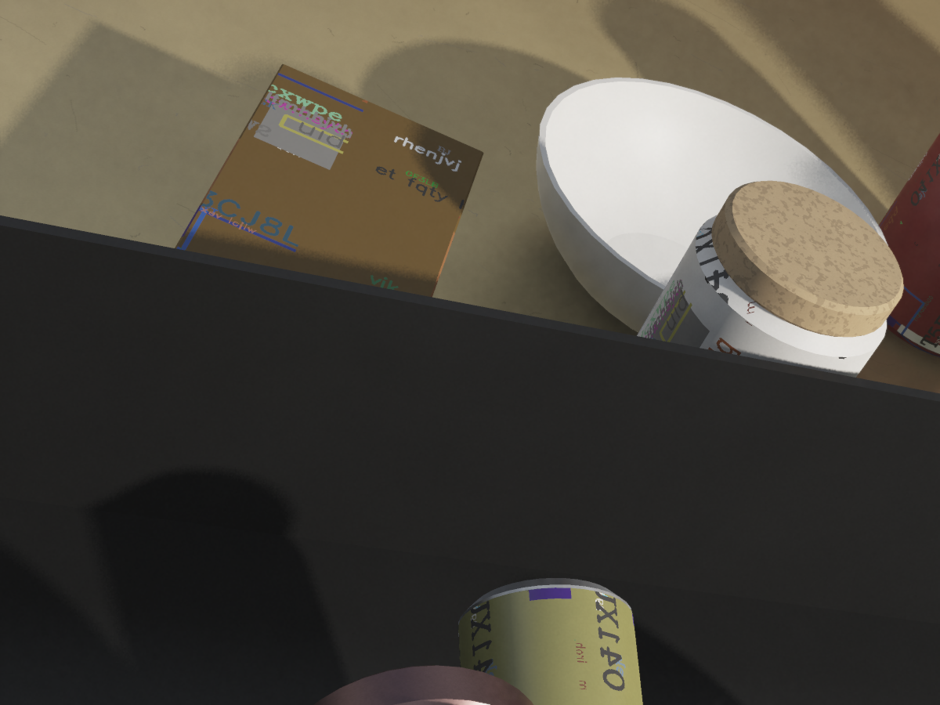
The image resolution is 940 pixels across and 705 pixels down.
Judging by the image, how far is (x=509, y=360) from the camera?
0.580m

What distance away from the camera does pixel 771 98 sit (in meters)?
1.012

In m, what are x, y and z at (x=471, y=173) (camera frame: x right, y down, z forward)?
(0.001, -0.075, 0.732)

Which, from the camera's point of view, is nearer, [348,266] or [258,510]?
[258,510]

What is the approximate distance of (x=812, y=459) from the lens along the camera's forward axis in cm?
63.8

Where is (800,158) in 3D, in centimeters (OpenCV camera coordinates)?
(16.2, -9.5, 86.0)

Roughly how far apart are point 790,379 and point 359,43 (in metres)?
0.369

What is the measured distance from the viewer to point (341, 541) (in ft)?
2.074

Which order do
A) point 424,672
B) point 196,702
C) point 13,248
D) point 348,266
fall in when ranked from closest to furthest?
point 424,672
point 13,248
point 196,702
point 348,266

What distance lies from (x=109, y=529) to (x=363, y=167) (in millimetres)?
191

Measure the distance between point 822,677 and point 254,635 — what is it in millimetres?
227

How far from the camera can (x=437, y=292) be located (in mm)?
765

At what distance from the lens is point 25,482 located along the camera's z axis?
58.8cm

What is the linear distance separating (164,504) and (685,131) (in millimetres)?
374

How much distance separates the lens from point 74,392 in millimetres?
562

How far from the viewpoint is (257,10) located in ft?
2.879

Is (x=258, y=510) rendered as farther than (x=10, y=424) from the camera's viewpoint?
Yes

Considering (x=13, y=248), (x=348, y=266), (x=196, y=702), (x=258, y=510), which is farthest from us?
(x=348, y=266)

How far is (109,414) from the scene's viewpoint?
22.49 inches

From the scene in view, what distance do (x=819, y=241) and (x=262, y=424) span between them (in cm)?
21.6

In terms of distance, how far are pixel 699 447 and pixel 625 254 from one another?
22.4 centimetres

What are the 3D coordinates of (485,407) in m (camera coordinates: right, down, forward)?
(0.005, 0.019, 0.594)

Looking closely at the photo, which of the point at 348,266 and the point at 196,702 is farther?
the point at 348,266
